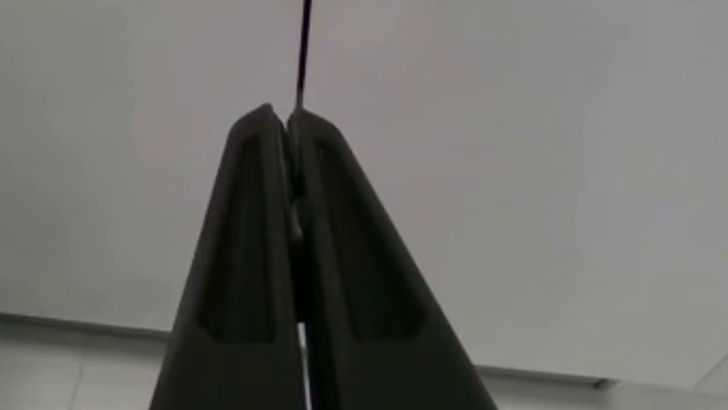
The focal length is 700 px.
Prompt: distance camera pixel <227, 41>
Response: 40.8 cm

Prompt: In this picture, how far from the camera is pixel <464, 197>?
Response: 53.0 cm

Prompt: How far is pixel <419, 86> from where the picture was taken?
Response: 44.1 cm

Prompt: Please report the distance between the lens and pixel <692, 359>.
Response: 73.4 cm

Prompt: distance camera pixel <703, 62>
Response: 43.2 cm

